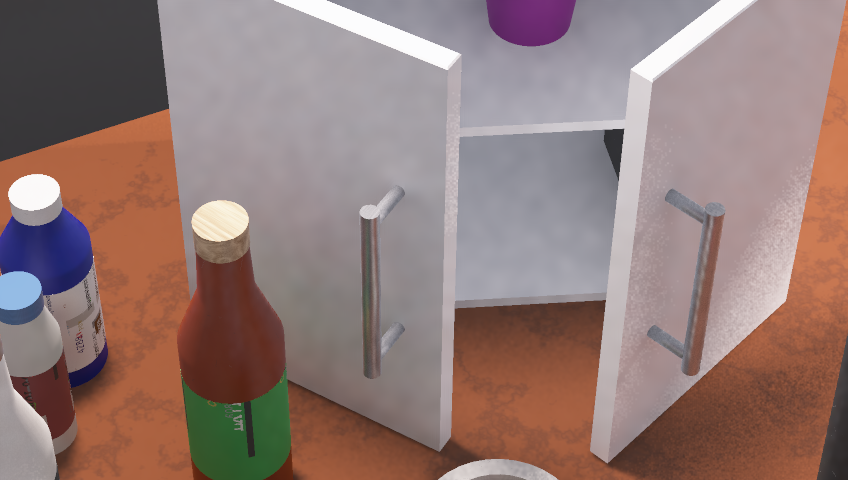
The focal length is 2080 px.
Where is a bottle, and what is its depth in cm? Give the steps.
Position in the image: (232, 358)
Endpoints: (177, 345), (284, 338)
Size in the image = √((284 − 177)² + (345 − 338)²) = 107 px
True size ≈ 5.9 cm
Depth = focal length × true size / size in the image = 2080 × 5.9 / 107 = 114.7 cm
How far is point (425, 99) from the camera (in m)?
1.076
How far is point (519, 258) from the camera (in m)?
1.387
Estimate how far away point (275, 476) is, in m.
1.226
